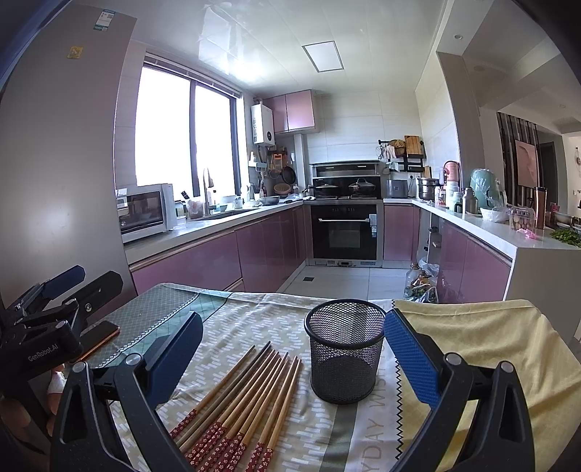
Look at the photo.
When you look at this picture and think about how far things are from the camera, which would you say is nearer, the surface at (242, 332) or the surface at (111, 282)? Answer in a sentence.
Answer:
Of the surface at (242, 332) and the surface at (111, 282), the shallower in depth is the surface at (111, 282).
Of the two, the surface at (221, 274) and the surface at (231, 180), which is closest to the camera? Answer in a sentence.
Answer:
Out of the surface at (221, 274) and the surface at (231, 180), closest to the camera is the surface at (221, 274).
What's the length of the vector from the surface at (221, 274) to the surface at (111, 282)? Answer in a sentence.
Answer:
Taking depth into account, the surface at (221, 274) and the surface at (111, 282) are 111.4 centimetres apart.
